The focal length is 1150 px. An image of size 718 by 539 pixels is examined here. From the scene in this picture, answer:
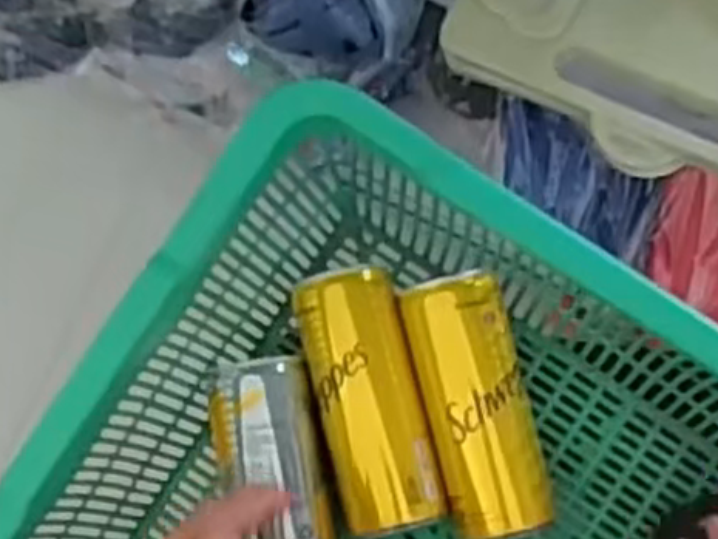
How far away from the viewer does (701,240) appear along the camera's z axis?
35.09 inches

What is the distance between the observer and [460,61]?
23.55 inches

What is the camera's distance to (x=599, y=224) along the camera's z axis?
35.92 inches

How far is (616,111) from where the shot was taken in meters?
0.566

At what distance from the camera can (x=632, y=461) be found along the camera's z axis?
59.3 centimetres

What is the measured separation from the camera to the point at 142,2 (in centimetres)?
56.7
